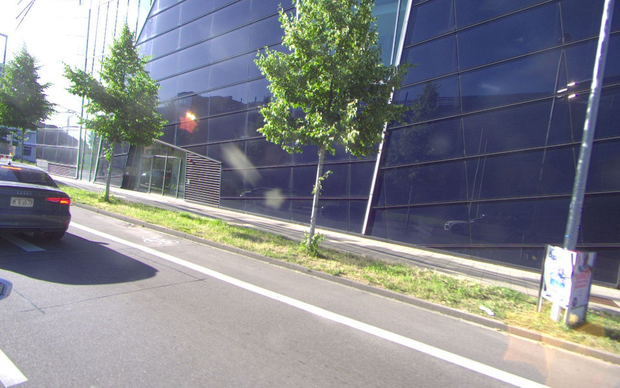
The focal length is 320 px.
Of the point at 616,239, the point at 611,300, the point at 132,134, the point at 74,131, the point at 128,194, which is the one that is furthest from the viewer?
the point at 74,131

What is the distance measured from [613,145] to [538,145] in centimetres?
160

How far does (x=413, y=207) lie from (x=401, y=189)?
2.43 feet

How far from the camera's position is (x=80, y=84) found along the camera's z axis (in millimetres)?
11554

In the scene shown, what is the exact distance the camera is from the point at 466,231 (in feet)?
33.1

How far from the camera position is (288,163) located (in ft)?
45.2

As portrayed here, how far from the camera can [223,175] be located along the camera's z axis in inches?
619

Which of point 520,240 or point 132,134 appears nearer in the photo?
point 520,240

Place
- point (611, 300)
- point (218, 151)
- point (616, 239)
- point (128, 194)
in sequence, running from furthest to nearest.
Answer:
point (128, 194)
point (218, 151)
point (616, 239)
point (611, 300)

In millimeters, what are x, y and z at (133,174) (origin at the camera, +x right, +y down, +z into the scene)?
(-11784, -1787, 21165)

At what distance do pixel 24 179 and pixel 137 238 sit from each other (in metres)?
2.54

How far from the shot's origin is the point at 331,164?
1270cm

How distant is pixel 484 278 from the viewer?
754 centimetres

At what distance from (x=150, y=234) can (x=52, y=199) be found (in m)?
2.84

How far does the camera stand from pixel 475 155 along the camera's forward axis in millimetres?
10002

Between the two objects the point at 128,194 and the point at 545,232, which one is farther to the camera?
the point at 128,194

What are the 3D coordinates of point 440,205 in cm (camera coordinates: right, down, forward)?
(428, 10, 1052)

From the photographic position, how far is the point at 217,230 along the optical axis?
9864mm

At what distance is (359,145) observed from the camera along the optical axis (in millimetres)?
7688

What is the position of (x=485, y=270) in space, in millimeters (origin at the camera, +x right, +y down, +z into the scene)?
(4669, 1749, 8529)

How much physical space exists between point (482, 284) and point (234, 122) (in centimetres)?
1271

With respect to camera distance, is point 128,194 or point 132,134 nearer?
point 132,134

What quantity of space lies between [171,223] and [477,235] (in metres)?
9.44
